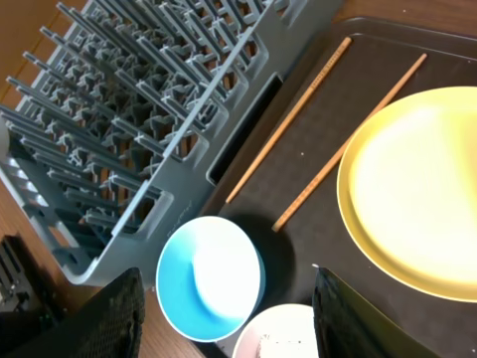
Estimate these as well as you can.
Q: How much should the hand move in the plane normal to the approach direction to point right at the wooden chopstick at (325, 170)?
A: Right: 10.4cm, down: 6.3cm
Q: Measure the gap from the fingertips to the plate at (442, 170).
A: 28.1cm
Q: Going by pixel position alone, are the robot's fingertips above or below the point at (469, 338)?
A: Above
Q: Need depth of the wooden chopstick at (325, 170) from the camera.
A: 33.9cm
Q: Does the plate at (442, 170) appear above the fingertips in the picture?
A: Yes
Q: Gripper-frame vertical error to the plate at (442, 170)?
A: Down: 4.3cm
